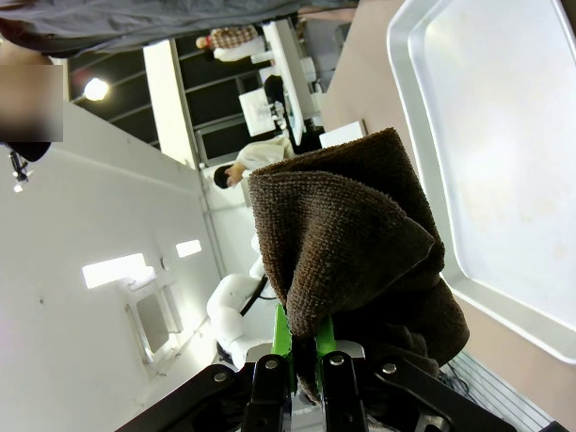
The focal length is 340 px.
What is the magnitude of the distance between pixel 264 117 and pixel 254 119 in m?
0.176

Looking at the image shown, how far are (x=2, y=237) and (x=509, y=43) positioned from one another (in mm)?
2295

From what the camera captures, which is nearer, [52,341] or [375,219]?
[375,219]

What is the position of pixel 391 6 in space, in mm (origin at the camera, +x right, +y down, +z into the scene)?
(144, -296, 405)

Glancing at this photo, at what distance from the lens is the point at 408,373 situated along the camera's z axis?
87 millimetres

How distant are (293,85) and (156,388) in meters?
2.778

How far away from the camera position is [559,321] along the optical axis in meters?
0.227

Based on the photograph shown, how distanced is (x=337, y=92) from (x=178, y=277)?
3830 mm

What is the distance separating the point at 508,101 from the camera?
9.77 inches

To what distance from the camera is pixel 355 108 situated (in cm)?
75.4

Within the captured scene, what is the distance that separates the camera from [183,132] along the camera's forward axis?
652.3 centimetres

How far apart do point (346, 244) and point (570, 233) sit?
226 mm

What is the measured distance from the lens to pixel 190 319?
13.568ft

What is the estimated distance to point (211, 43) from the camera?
4.871 meters

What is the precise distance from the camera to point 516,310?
0.287m

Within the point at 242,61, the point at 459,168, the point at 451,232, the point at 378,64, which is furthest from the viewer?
the point at 242,61

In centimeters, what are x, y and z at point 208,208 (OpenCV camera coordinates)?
(-155.6, -14.9, 660.6)

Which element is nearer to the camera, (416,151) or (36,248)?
(416,151)

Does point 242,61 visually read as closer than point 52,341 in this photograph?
No

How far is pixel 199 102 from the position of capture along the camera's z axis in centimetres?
682.9

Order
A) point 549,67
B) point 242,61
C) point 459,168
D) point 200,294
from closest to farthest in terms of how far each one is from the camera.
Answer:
point 549,67 < point 459,168 < point 200,294 < point 242,61

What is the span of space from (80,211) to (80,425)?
1659mm

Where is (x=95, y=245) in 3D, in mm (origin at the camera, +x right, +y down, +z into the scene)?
(-1615, 239, 2566)
